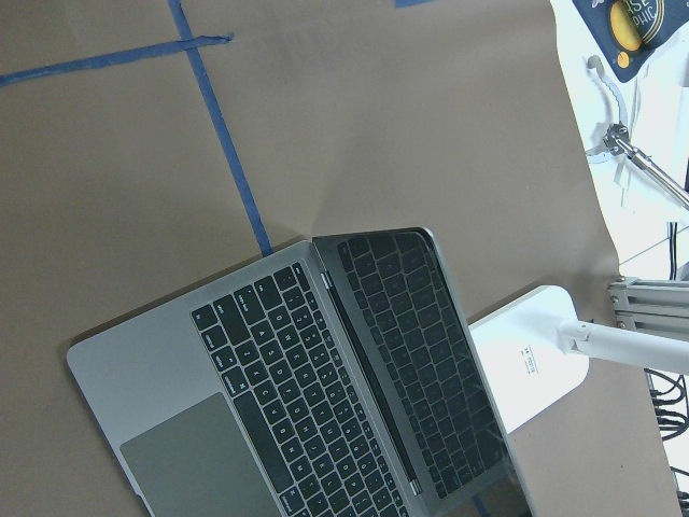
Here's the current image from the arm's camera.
camera depth of point column 526, row 175:
22.0 inches
point column 130, row 304 z-depth:
15.5 inches
farther from viewpoint point column 593, row 114 vs point column 176, row 450:
Point column 593, row 114
